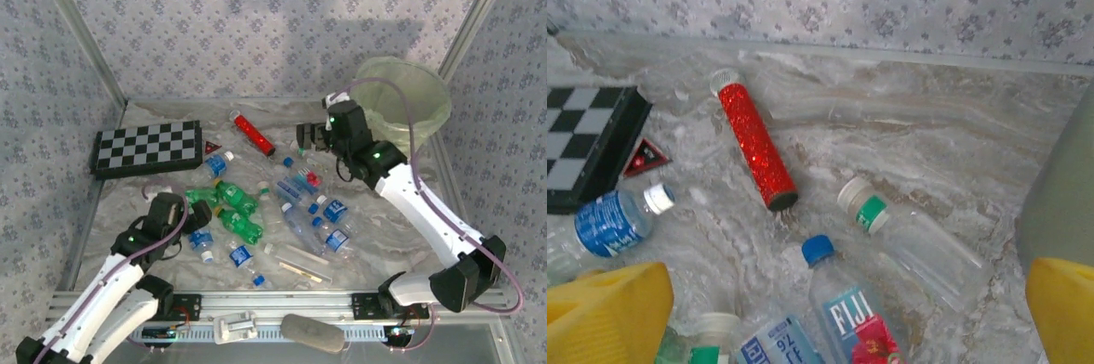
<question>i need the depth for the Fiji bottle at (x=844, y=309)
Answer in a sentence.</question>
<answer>The camera's distance to the Fiji bottle at (x=844, y=309) comes out to 12.2 inches.</answer>
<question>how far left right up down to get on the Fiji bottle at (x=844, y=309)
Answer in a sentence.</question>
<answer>The sideways and vertical offset from the gripper's axis to the Fiji bottle at (x=844, y=309) is 0.0 inches to the left and 7.6 inches down.</answer>
